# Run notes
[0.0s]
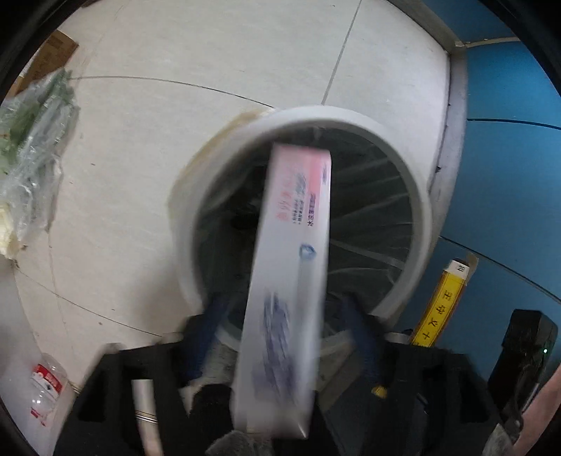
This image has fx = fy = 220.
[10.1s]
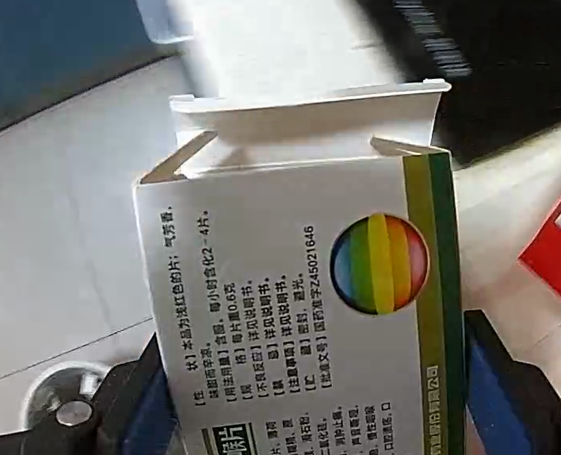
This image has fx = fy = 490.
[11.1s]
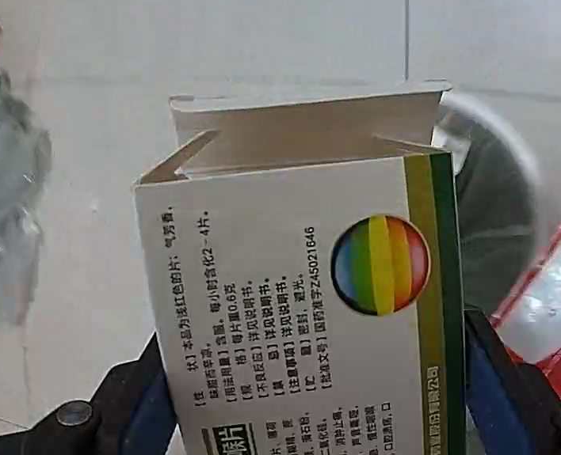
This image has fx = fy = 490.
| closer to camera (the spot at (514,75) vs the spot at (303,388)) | The spot at (303,388) |
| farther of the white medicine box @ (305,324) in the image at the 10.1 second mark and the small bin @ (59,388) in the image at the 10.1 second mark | The small bin |
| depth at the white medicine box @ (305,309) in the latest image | 9.3 centimeters |
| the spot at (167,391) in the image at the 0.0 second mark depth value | 4.7 centimeters |
